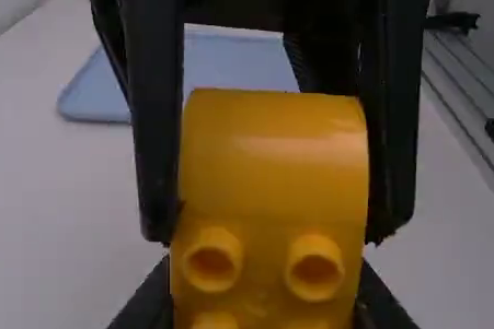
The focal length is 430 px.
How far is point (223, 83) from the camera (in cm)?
60.8
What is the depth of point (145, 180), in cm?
6.0
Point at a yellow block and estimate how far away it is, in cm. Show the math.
Location: (272, 152)
Endpoints: (174, 232), (364, 244)
Apparent span = √((364 − 174)² + (244 − 232)²) = 190 px
Actual span ≈ 3.1 cm
Distance from the camera = focal length × actual span ÷ apparent span = 430 × 3.1 ÷ 190 = 7.0 cm
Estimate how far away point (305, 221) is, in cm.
6.8
